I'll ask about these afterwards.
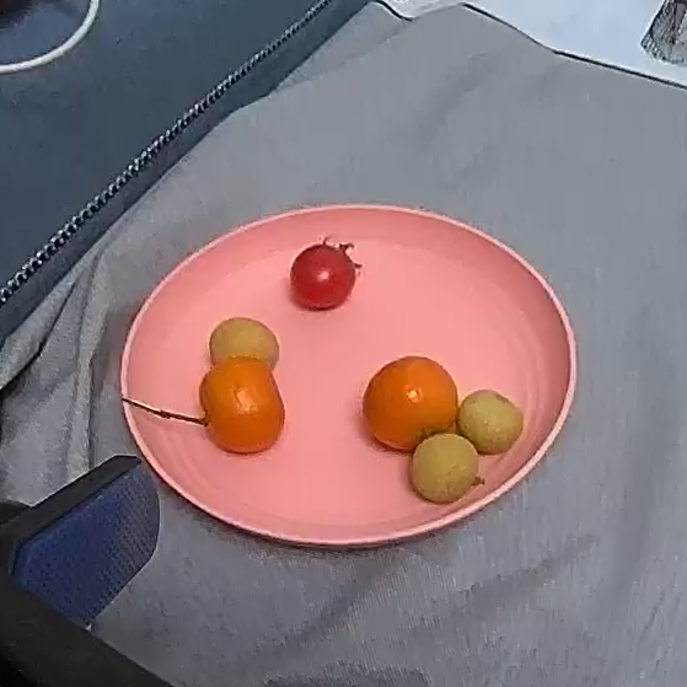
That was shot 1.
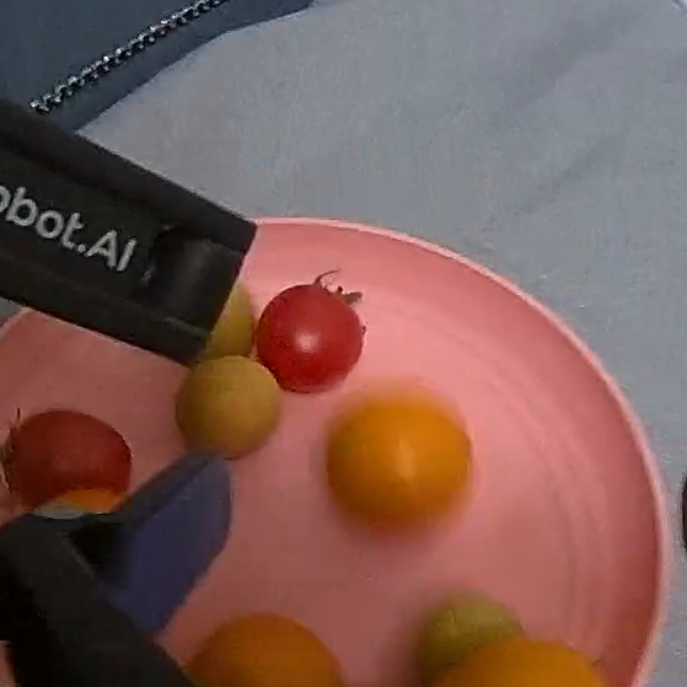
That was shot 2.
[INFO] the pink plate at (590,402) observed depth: 25.5 cm
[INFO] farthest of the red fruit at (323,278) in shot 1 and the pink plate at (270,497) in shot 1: The red fruit
